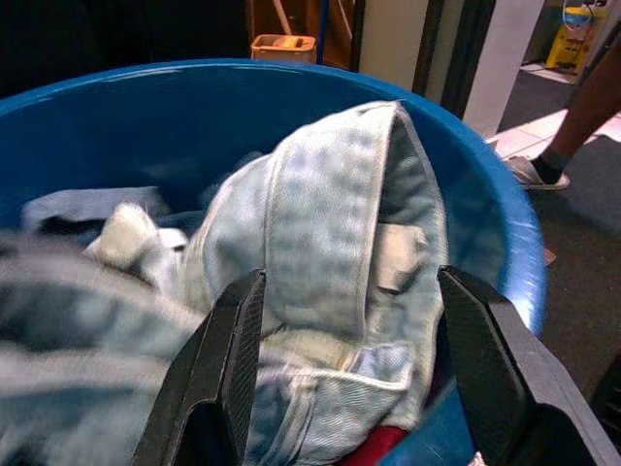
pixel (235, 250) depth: 21.1 cm
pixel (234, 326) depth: 8.4 cm
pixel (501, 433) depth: 7.4 cm
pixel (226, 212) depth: 21.6 cm
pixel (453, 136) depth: 23.2 cm
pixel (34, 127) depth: 25.0 cm
